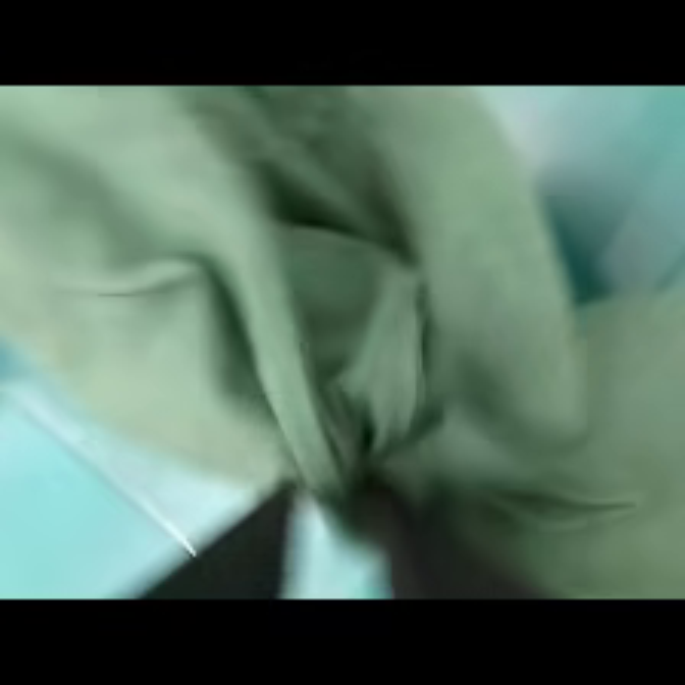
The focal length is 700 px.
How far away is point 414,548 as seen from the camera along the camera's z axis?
0.394 ft

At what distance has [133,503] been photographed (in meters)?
0.525

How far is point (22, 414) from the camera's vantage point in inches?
22.26

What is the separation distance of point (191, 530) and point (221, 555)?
396 mm

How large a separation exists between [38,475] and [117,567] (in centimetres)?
10.1

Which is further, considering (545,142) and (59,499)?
(59,499)

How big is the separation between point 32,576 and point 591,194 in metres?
0.495

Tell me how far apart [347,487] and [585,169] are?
0.281 meters

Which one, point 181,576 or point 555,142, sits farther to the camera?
point 555,142

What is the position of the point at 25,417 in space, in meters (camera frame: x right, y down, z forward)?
(-0.218, 0.030, 0.564)

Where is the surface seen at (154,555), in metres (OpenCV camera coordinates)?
(-0.107, 0.130, 0.522)

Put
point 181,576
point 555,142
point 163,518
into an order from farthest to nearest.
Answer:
1. point 163,518
2. point 555,142
3. point 181,576

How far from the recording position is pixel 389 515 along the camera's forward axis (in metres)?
0.135

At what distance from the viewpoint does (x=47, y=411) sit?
555 millimetres

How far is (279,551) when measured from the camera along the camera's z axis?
12.4 centimetres

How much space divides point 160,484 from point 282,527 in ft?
1.300

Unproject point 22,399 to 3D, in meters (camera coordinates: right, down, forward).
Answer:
(-0.221, 0.015, 0.564)

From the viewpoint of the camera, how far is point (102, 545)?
1.778ft

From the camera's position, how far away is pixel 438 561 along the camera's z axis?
11.5 cm

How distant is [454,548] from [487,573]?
0.033 feet

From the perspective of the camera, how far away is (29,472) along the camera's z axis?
0.568 m

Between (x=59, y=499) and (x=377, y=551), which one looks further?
(x=59, y=499)

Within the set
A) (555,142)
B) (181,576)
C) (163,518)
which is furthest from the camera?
(163,518)
